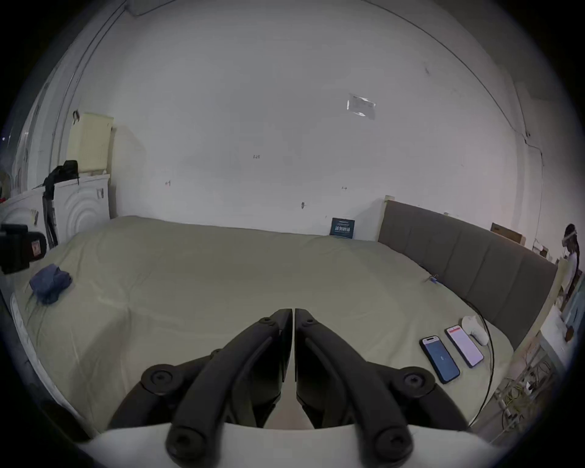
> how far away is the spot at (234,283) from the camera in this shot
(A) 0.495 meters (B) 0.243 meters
(A) 0.495 meters
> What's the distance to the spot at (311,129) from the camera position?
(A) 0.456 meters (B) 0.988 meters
(B) 0.988 meters
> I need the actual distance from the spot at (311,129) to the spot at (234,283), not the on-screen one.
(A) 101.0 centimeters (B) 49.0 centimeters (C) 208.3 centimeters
(A) 101.0 centimeters
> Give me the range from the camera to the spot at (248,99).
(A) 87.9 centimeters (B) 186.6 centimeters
(A) 87.9 centimeters
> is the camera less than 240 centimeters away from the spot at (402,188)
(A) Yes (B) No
(A) Yes
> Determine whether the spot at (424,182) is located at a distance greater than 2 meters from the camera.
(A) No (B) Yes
(A) No
